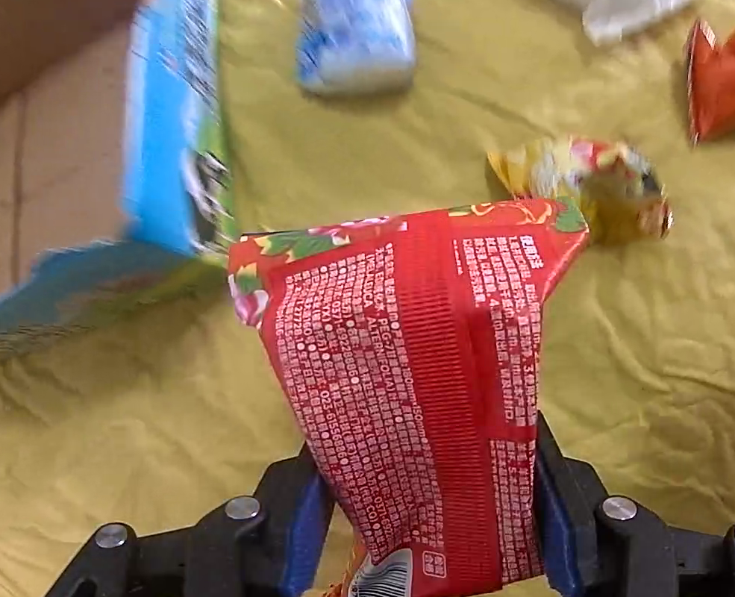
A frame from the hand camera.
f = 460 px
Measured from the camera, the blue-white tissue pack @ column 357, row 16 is 0.281 meters away.
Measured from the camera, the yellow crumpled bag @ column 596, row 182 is 0.250 meters away.
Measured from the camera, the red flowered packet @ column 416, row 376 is 0.085 meters away.
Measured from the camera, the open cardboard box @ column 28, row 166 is 0.345 meters away.
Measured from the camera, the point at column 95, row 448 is 0.309 meters away.
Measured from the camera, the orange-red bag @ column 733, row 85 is 0.241 meters away.
